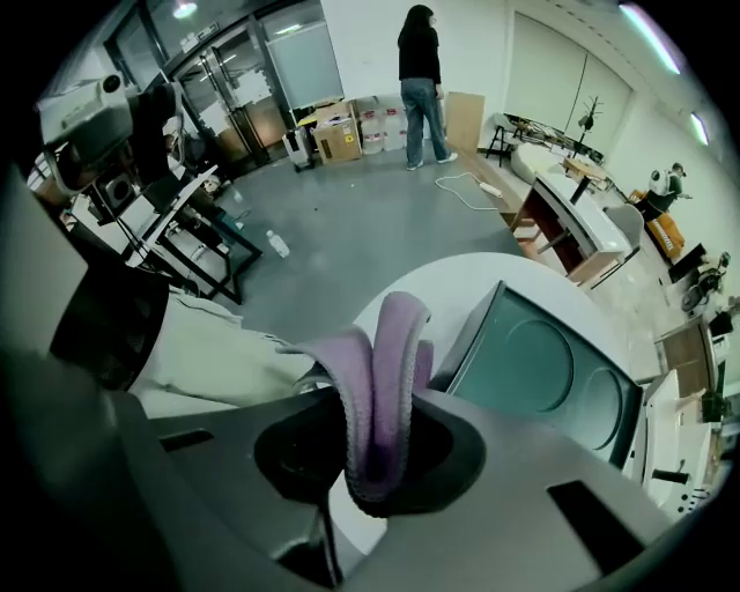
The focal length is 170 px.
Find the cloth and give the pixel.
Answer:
(389,371)

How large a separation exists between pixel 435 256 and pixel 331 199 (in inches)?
44.37

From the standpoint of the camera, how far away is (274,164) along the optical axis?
232.7cm

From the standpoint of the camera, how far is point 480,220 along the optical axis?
1135 mm

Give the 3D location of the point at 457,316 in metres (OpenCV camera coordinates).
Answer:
(0.112, 0.024, 0.219)

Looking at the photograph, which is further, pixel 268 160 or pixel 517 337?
pixel 268 160

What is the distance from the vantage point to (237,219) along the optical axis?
1.679 m

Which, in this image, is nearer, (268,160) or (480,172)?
(480,172)

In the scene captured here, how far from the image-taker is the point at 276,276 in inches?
46.03

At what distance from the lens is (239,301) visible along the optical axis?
108.0 cm

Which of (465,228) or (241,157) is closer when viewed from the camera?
(465,228)

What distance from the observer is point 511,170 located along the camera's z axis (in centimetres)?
189.9

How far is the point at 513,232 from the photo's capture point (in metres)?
1.201

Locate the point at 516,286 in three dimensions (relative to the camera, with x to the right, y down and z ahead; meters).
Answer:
(0.215, -0.019, 0.220)

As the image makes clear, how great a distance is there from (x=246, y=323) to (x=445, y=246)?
4.712ft

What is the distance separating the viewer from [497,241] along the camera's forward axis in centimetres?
103.2

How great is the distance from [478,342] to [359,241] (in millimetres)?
1179

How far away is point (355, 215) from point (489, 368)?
56.42 inches
